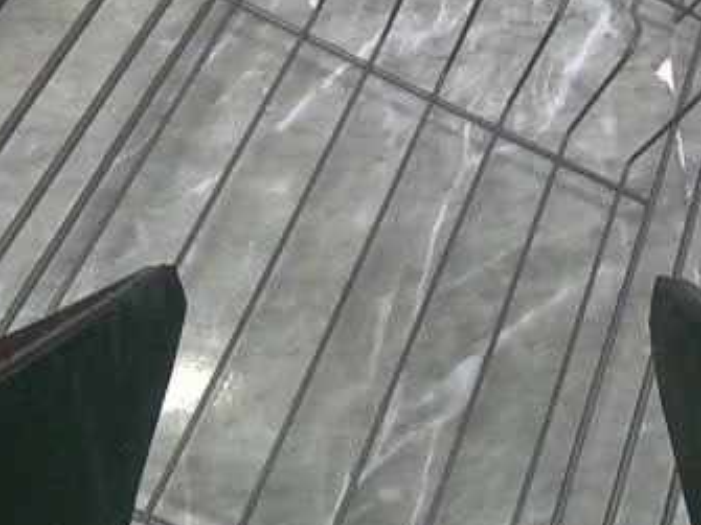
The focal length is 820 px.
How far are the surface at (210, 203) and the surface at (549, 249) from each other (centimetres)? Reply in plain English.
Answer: The surface at (210, 203) and the surface at (549, 249) sit about 14.7 cm from each other.
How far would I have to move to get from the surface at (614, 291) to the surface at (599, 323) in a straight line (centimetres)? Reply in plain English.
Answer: The 3D distance between the surface at (614, 291) and the surface at (599, 323) comes to 1.7 cm.
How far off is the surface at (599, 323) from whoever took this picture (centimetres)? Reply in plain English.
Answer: The surface at (599, 323) sits 35.3 cm from the camera.
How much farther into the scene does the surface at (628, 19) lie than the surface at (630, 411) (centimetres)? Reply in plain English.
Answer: The extra depth of the surface at (628, 19) over the surface at (630, 411) is 5.4 cm.
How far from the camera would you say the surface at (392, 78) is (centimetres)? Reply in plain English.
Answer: The distance from the camera to the surface at (392, 78) is 36.6 cm.
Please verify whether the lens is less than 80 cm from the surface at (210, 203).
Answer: yes
